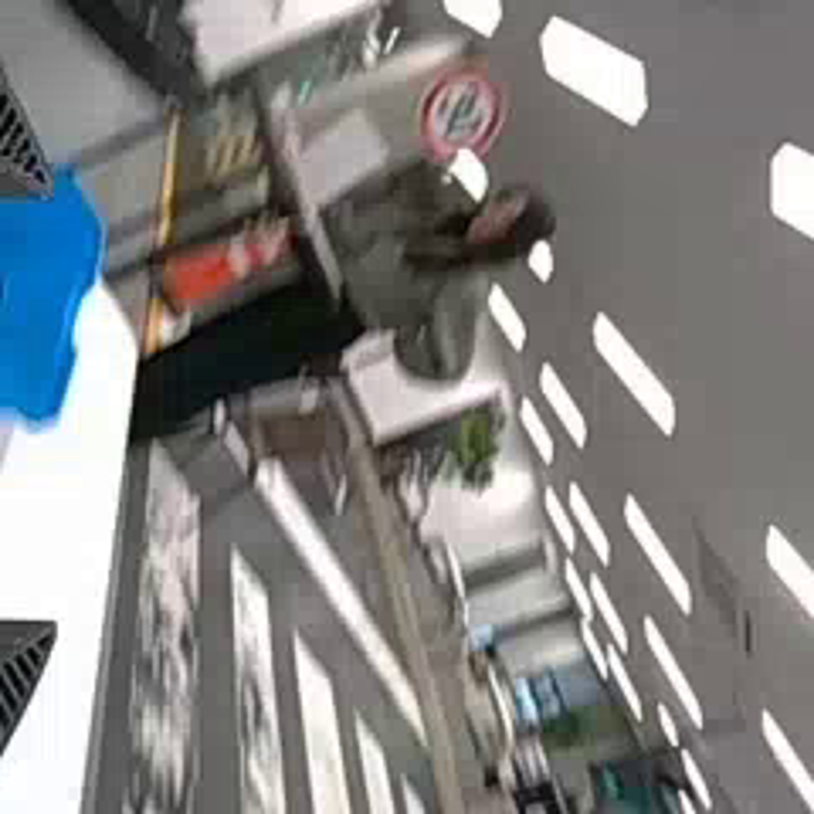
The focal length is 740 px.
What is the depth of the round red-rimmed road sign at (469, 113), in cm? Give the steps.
True size ~ 39.6 cm
Edge pixels: (422, 113), (503, 113)
Size in the image = 503 - 422 = 81 px
Distance from the camera = focal length * true size / size in the image = 740 * 39.6 / 81 = 361.8 cm
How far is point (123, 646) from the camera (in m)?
2.121
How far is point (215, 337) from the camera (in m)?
2.090
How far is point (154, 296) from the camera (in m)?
3.559
